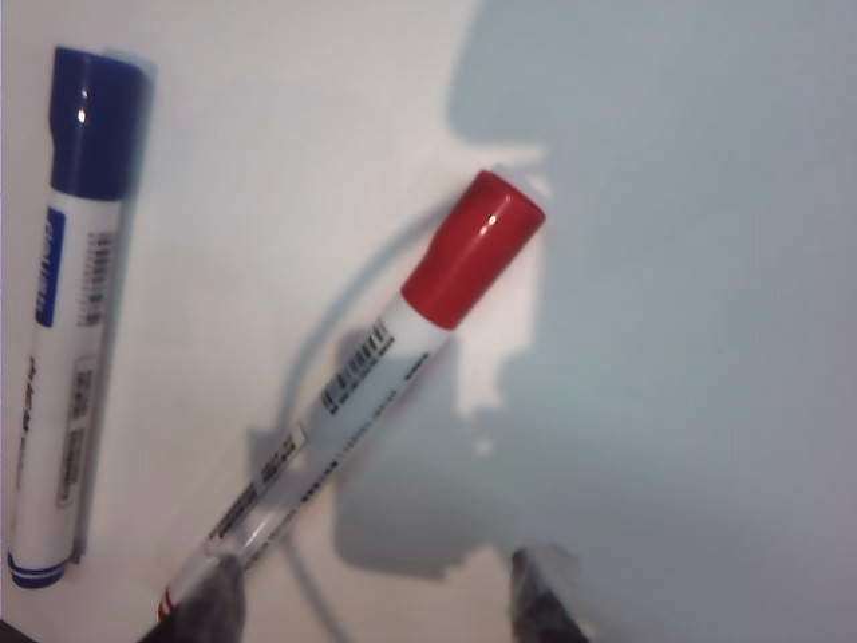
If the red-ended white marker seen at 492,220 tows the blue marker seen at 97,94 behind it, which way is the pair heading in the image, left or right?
right
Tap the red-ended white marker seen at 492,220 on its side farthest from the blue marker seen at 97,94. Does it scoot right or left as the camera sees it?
left
